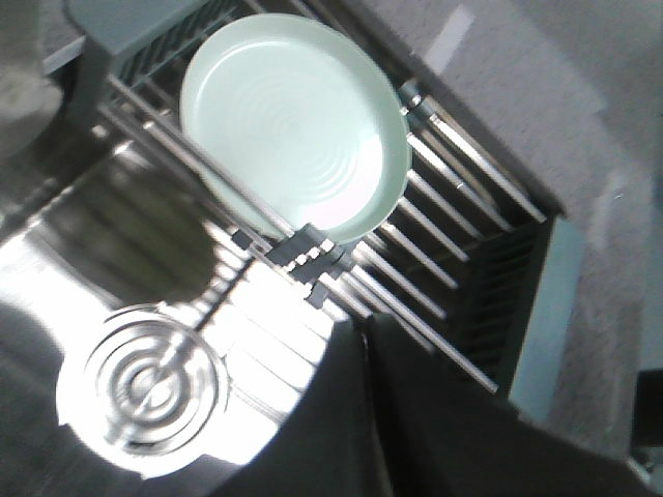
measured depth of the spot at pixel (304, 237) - 0.329 meters.
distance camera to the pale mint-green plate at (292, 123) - 0.401 meters.
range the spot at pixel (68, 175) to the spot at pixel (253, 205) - 0.174 meters.
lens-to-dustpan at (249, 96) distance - Not visible.
